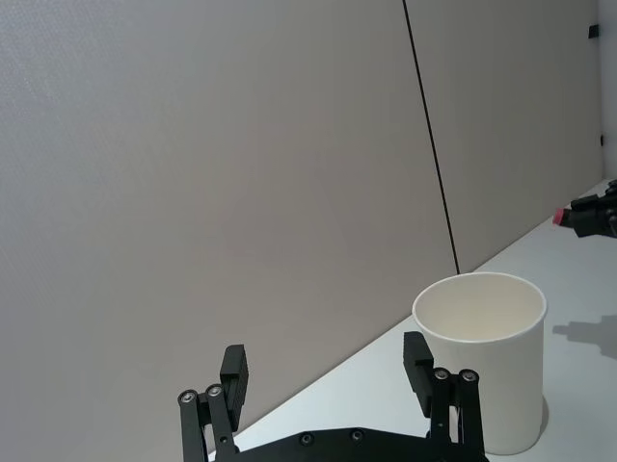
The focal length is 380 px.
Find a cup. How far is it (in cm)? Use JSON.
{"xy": [480, 320], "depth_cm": 30.2}
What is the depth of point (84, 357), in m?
0.30
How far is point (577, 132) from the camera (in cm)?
61.5
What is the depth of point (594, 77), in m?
0.61
